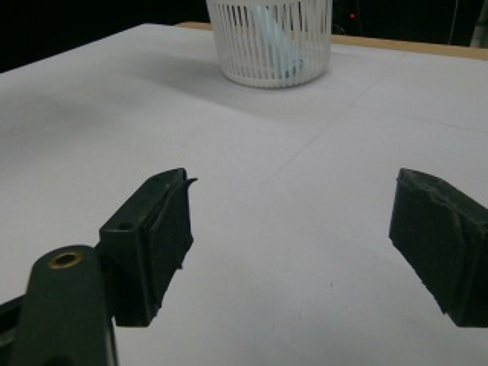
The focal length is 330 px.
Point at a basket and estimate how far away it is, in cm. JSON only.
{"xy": [247, 46], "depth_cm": 31.6}
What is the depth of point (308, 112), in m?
0.29
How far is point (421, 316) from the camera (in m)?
0.14
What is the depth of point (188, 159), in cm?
25.7
